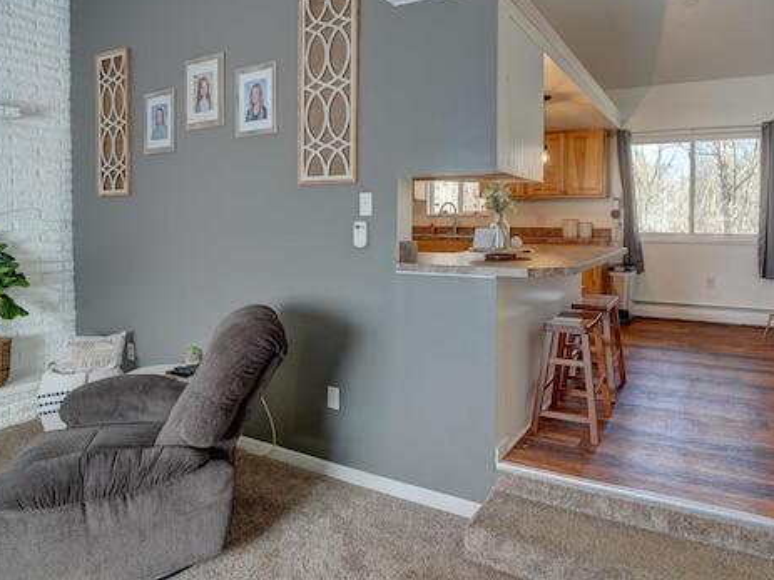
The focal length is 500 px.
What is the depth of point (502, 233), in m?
3.006
